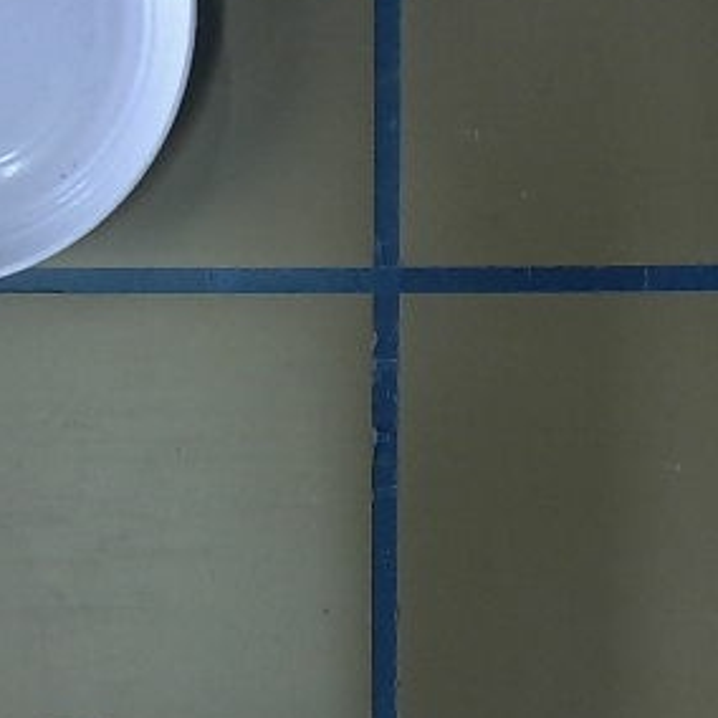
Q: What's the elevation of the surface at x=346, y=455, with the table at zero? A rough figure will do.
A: 0 inches.
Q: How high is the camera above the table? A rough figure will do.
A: 17 inches.
